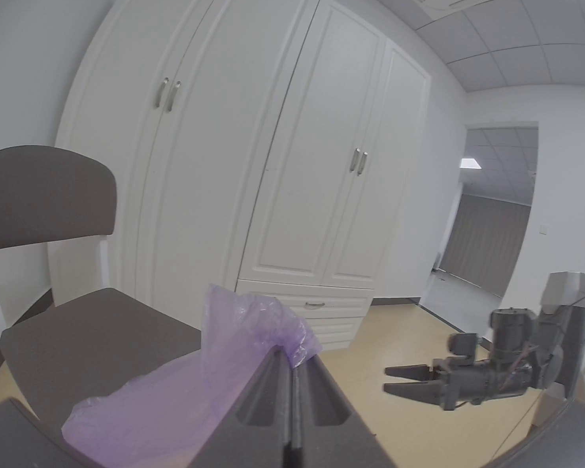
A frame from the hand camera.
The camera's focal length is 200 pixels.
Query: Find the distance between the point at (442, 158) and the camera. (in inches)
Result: 75 inches
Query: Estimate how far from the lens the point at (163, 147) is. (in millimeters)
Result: 587 millimeters
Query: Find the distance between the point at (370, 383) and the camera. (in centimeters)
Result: 91 centimeters
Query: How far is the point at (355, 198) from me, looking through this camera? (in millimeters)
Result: 917 millimeters
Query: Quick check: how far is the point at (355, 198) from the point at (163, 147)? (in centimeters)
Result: 80 centimeters
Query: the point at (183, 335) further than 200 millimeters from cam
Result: Yes
